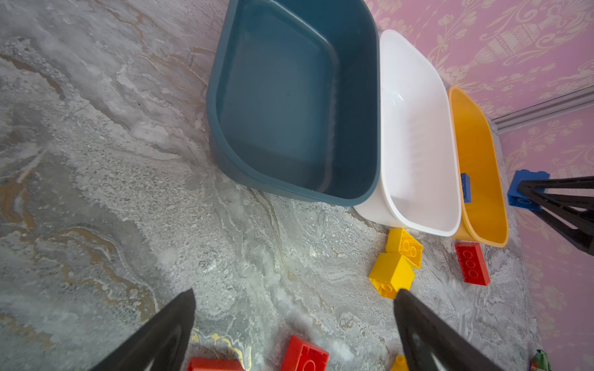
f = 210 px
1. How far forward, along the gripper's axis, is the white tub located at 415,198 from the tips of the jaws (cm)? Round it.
Along the tool axis, the white tub located at 415,198 sits beyond the tool tip by 22 centimeters.
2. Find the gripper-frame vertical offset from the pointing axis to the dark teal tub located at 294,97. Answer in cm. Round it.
For the arm to point straight at the dark teal tub located at 294,97, its up/down shift in the gripper's own frame is 6 centimeters up.
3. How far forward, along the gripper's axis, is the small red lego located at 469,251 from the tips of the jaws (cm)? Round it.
Along the tool axis, the small red lego located at 469,251 sits beyond the tool tip by 21 centimeters.
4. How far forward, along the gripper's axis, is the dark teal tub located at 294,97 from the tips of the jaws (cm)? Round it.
Along the tool axis, the dark teal tub located at 294,97 sits beyond the tool tip by 20 centimeters.
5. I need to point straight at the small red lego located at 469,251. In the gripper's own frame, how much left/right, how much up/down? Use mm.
The alignment correction needed for the small red lego located at 469,251 in the gripper frame is 311 millimeters to the right and 180 millimeters down.
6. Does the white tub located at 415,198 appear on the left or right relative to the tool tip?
To grasp the white tub located at 415,198, the jaws have to slide right.
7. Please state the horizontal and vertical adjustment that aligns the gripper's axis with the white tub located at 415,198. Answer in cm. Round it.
The sideways and vertical offset from the gripper's axis to the white tub located at 415,198 is 19 centimeters to the right and 8 centimeters down.
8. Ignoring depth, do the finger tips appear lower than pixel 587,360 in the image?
No.
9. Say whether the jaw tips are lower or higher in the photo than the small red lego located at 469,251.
In the photo, the jaw tips appear lower than the small red lego located at 469,251.
